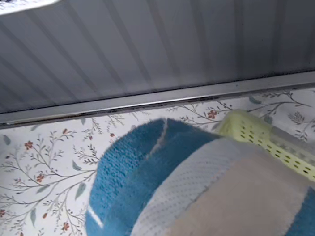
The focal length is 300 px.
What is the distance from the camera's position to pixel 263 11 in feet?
1.345

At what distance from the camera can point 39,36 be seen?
1.531ft

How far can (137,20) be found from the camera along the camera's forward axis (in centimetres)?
43.1

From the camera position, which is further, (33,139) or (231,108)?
(33,139)

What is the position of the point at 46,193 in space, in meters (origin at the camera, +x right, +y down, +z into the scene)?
(-0.204, 0.130, 0.562)

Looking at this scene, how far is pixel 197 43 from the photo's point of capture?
474 millimetres

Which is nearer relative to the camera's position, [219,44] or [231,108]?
[219,44]

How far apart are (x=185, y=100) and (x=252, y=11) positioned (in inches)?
7.89

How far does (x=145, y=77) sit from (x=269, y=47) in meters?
0.223

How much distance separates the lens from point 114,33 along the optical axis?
455mm

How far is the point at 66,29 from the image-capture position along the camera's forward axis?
0.449 meters

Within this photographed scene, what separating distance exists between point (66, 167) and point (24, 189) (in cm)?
8.9

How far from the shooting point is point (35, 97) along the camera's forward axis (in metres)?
0.631

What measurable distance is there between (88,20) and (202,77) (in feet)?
0.754

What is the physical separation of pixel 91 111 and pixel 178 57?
215mm

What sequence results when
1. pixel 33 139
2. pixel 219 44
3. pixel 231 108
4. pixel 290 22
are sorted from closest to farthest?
pixel 290 22
pixel 219 44
pixel 231 108
pixel 33 139

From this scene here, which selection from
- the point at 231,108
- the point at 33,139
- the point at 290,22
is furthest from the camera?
the point at 33,139

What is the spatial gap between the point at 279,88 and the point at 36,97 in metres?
0.476

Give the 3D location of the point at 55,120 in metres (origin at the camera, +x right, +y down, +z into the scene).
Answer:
(-0.205, 0.004, 0.620)

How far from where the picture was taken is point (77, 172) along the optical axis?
0.560 meters

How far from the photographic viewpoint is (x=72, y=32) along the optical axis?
0.457 m

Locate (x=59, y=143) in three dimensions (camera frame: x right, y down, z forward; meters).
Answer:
(-0.189, 0.046, 0.594)
